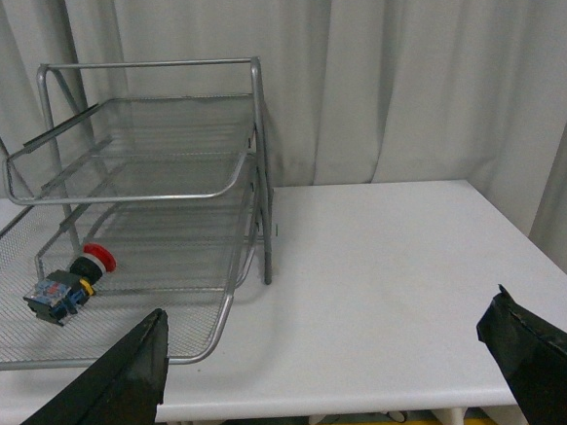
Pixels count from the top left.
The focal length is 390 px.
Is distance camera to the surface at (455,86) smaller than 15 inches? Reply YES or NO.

NO

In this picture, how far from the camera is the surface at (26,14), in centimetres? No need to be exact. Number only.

57

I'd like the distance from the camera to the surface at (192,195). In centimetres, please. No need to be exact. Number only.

36

